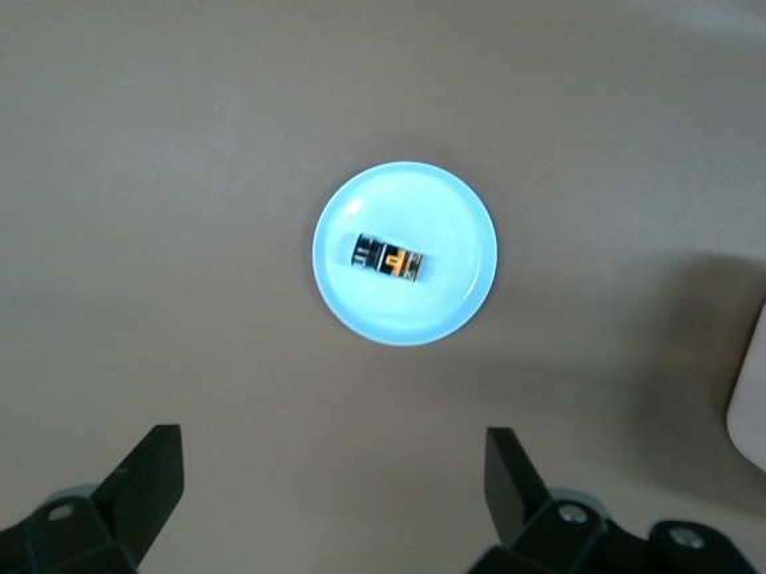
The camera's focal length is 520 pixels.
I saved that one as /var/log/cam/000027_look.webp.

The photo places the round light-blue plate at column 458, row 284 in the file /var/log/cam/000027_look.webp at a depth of fifty-three centimetres.
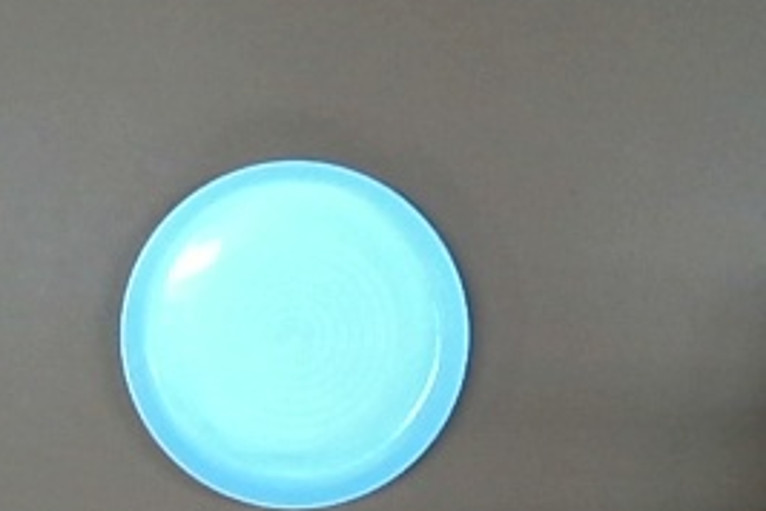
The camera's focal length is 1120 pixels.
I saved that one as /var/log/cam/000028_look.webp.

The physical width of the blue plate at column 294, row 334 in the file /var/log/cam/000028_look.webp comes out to nineteen centimetres.
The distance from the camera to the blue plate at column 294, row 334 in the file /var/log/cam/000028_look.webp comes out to sixty-one centimetres.
